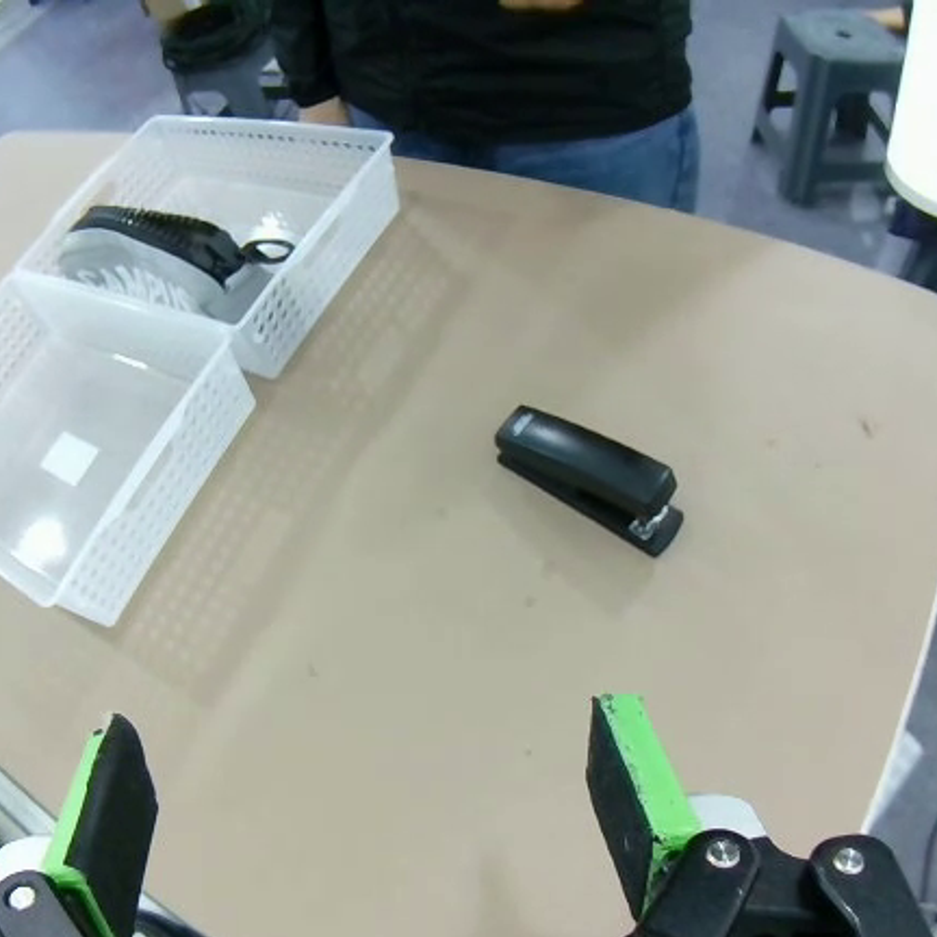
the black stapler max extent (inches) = 5
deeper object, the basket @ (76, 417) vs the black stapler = basket
